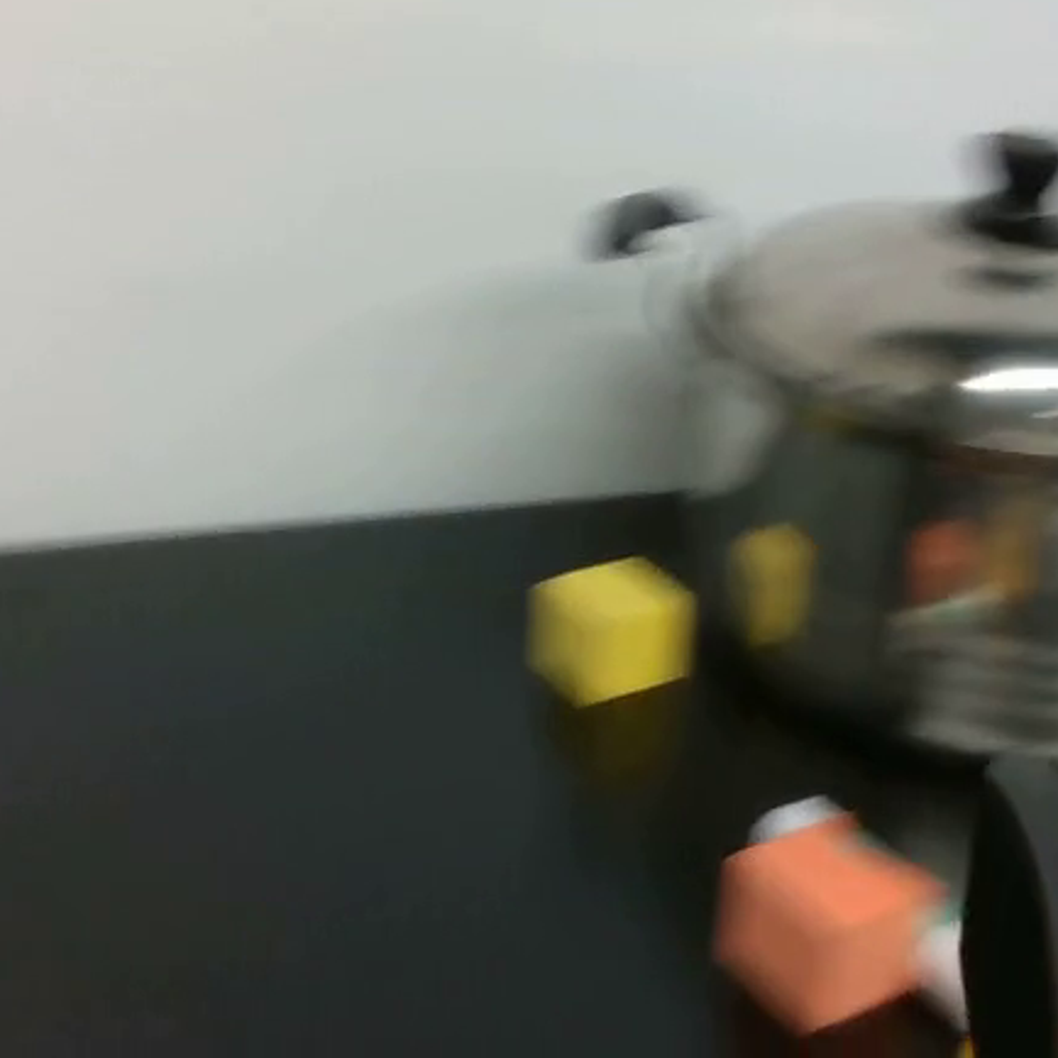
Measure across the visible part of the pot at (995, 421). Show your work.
Physical span ≈ 21.4 cm
Opposite edges: (990, 140), (990, 751)
Span in the image = 751 - 140 = 611 px
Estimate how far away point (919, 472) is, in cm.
48.0
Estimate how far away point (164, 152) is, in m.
0.617
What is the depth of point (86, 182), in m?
0.612
